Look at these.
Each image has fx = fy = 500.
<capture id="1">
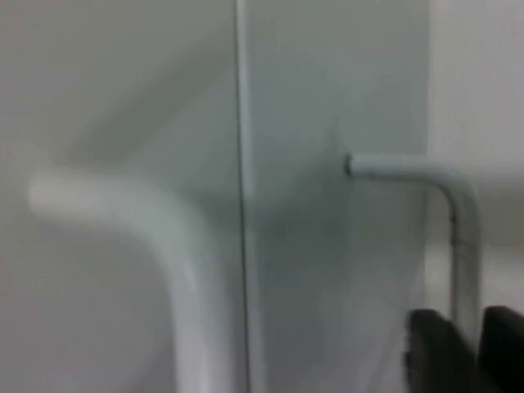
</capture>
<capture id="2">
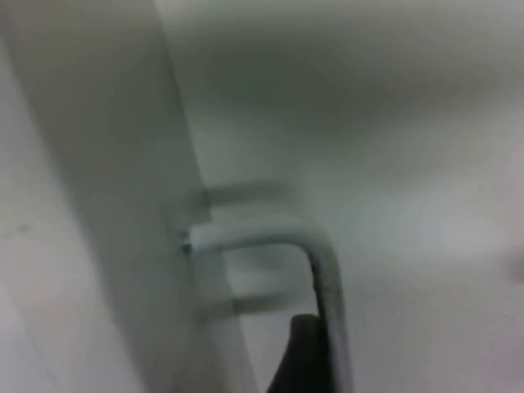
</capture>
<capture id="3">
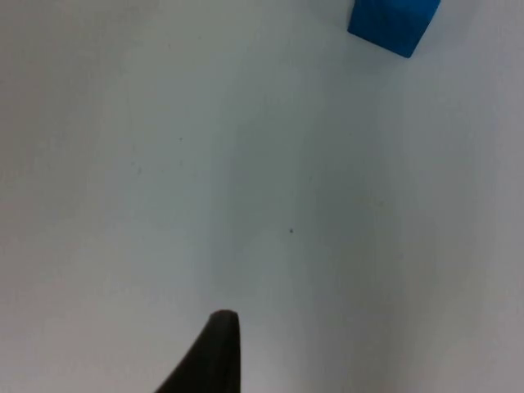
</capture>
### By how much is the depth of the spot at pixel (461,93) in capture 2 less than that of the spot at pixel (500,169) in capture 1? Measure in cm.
3.0cm

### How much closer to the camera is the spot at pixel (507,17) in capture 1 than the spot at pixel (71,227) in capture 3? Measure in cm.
19.7cm

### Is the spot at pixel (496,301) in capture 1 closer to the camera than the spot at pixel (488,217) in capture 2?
no

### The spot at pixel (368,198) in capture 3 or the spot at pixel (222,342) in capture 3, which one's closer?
the spot at pixel (222,342) in capture 3

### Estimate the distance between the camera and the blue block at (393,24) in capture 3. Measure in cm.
32.2cm

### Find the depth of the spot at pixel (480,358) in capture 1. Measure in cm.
11.6cm

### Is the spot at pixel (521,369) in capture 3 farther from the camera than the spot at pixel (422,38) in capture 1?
yes

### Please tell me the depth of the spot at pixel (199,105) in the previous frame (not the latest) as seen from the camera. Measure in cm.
12.2cm

